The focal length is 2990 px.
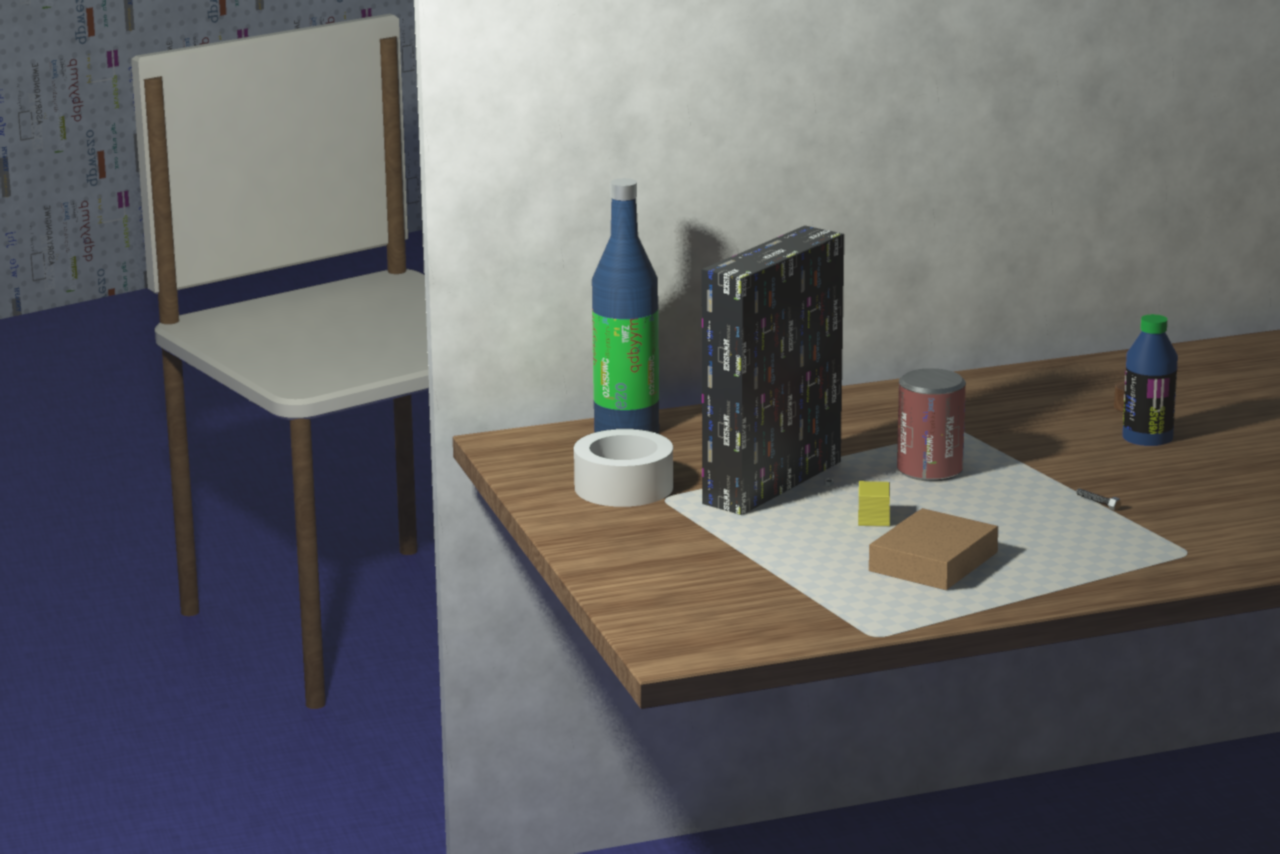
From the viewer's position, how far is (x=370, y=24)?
14.263 ft

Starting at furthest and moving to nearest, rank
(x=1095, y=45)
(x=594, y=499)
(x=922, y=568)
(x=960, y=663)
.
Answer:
(x=960, y=663) > (x=1095, y=45) > (x=594, y=499) > (x=922, y=568)

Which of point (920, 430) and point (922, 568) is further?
point (920, 430)

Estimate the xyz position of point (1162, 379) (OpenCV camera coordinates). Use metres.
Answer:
(0.593, -0.054, 3.396)

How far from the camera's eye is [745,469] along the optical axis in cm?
323.0

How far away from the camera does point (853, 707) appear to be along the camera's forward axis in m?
3.837

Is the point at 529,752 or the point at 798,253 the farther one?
the point at 529,752

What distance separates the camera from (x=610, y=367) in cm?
342.2

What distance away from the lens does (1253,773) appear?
396.0 centimetres

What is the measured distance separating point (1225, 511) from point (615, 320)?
71.3cm

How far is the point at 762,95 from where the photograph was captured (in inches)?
137.85

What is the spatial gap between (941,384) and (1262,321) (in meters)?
0.710

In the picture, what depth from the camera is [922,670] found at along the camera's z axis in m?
3.851

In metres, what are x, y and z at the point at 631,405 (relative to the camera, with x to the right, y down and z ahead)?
(-0.010, -0.025, 3.435)

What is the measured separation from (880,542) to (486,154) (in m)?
0.685

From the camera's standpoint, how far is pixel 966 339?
3.703m

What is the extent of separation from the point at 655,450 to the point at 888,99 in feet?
1.810
